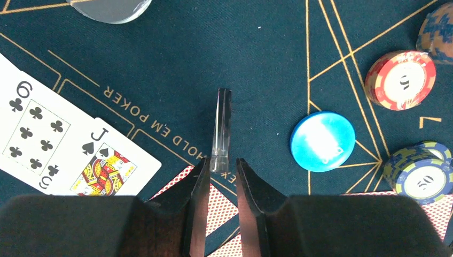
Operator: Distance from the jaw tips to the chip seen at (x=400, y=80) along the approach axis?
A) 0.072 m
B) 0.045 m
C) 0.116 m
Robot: B) 0.045 m
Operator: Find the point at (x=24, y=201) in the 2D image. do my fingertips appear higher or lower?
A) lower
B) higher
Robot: B) higher
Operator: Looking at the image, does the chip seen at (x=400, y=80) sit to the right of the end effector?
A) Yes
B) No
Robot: A) Yes
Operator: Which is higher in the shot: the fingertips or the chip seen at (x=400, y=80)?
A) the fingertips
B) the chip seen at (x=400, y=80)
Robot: B) the chip seen at (x=400, y=80)
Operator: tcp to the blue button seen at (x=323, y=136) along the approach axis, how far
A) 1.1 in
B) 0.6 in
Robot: A) 1.1 in
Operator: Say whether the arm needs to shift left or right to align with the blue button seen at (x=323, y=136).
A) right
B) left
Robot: A) right
